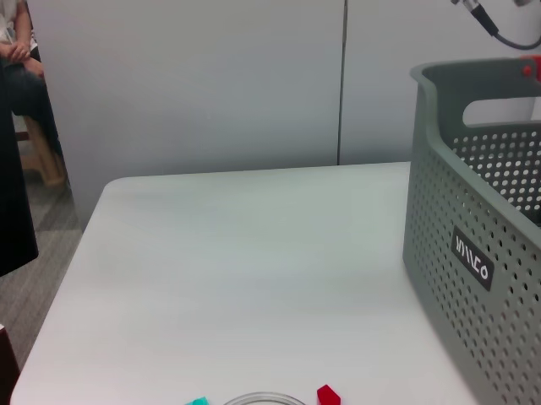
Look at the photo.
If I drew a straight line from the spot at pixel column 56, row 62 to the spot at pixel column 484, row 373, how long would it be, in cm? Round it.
60
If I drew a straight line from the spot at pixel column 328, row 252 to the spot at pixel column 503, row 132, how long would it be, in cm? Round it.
21
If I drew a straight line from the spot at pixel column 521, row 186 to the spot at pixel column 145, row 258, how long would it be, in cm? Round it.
39
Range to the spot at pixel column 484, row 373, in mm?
343
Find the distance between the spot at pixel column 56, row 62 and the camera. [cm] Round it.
66
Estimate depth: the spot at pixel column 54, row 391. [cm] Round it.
39
